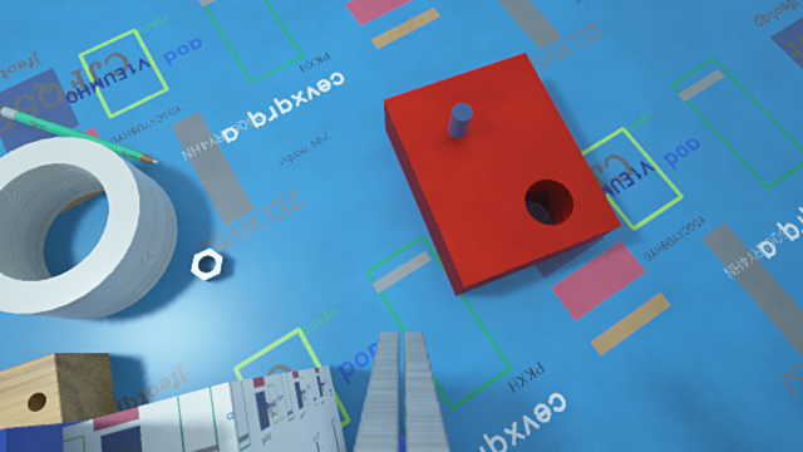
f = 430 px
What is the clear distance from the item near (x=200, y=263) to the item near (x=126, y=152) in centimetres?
8.3

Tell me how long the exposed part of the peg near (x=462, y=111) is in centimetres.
2.3

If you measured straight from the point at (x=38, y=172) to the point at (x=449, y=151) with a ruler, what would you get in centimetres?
26.8

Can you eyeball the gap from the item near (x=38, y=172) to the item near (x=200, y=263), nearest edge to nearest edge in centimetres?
2.1

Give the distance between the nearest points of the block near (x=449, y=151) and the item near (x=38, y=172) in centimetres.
16.8

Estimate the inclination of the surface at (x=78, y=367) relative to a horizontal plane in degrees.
90

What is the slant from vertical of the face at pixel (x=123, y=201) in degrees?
90

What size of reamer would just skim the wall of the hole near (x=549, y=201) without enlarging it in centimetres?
3.2

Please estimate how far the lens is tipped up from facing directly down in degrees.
17

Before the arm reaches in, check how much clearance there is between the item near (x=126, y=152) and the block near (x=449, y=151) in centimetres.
17.3

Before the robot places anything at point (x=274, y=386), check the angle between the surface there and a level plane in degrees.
90

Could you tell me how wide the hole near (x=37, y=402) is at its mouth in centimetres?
1.0

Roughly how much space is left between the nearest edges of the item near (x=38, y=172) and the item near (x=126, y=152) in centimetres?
0.7

